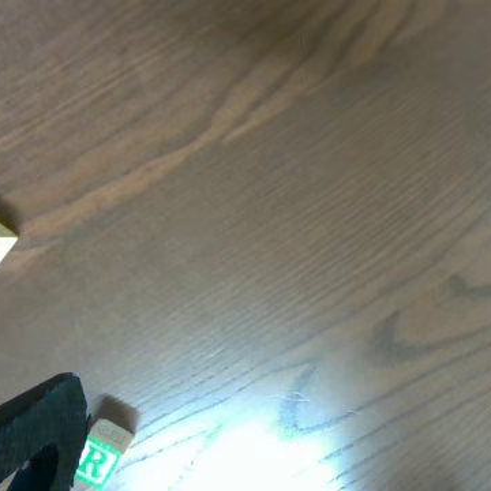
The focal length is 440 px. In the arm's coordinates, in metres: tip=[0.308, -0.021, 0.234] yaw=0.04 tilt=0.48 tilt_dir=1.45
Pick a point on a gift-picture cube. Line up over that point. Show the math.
Gift-picture cube: at (109, 441)
Going straight down, the gripper lands at: (270, 302)
Gap right in the image ≈ -0.113 m
Gap up in the image ≈ -0.095 m
Image right, in the arm's axes = (cos(yaw), sin(yaw)) = (cos(0.04), sin(0.04)) = (0.999, 0.040)
Image up, in the arm's axes = (-sin(yaw), cos(yaw)) = (-0.040, 0.999)
Move = gap right × image right + gap up × image up = -0.113 × (0.999, 0.040) + (-0.095) × (-0.040, 0.999) = (-0.109, -0.099) m
New position = tip + move = (0.308, -0.021) + (-0.109, -0.099) = (0.199, -0.120) m
Distance to move = √((-0.109)² + (-0.099)²) = 0.147 m
Lined up before moving (within 0.02 m)? 0.147 ≥ 0.02, so no
